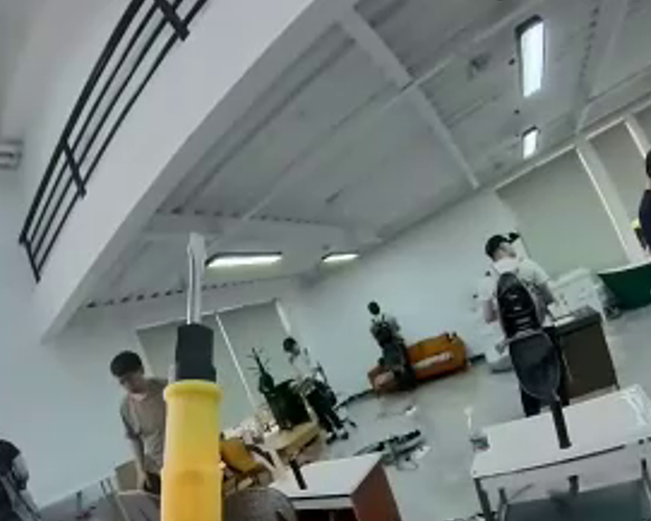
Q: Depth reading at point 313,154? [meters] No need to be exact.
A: 3.2
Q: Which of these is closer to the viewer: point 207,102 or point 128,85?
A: point 207,102
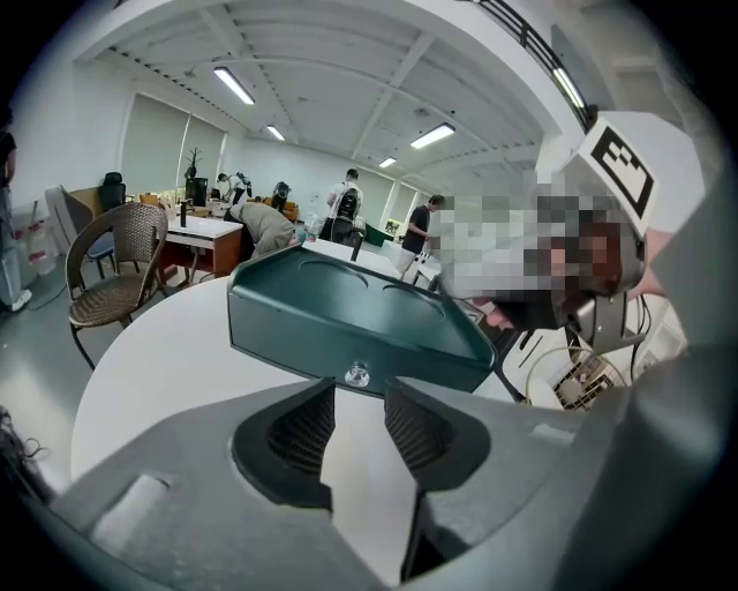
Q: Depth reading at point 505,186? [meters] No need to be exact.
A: 3.0
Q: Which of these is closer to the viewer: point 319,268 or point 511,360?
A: point 319,268
